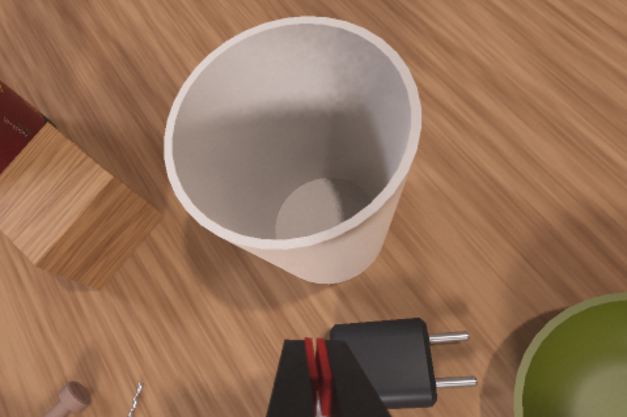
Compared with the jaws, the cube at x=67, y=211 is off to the left.
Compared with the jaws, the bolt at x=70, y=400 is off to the left.
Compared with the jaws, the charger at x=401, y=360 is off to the right.
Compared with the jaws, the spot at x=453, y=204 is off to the right.
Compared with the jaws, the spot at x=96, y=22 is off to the left.
